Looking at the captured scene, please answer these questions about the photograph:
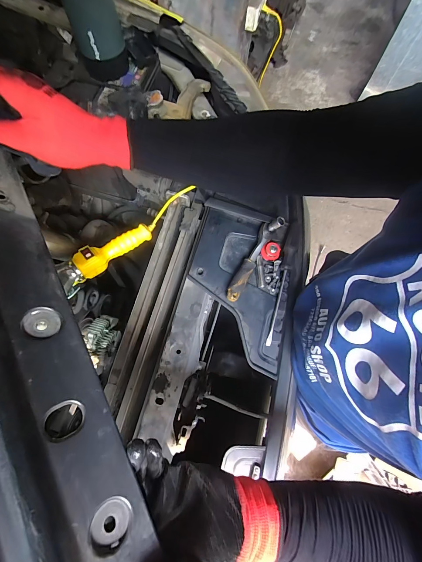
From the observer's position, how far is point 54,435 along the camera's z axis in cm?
20.2

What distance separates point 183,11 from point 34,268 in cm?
144.8

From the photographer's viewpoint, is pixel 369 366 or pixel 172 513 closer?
pixel 172 513

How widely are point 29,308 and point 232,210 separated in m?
0.391

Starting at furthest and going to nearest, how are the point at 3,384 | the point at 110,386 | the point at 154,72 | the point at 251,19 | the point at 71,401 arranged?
1. the point at 251,19
2. the point at 154,72
3. the point at 110,386
4. the point at 71,401
5. the point at 3,384

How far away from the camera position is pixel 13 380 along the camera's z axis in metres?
0.199

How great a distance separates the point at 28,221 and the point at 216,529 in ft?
1.102

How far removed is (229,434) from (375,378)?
51.8 cm

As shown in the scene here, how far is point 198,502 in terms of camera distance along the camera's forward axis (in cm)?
23.7

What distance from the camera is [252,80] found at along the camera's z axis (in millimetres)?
595

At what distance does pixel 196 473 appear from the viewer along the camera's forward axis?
25.7 cm

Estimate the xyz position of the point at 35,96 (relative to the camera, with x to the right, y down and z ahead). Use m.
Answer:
(-0.170, -0.180, 0.251)

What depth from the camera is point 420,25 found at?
5.101ft

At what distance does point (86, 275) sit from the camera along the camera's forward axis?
0.488 meters

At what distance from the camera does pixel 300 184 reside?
1.109ft

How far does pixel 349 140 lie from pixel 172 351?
39.7 centimetres

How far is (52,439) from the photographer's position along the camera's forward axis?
0.200 meters

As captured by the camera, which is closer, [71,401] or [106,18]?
[71,401]

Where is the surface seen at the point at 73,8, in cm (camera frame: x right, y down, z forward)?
(-23.8, -47.1, 44.6)

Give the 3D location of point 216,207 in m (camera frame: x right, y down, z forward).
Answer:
(0.012, -0.147, 0.518)

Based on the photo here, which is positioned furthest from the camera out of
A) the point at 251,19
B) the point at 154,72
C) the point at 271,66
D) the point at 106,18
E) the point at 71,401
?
the point at 271,66

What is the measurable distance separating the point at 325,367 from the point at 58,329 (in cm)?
32.0

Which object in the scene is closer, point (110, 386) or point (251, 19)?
point (110, 386)
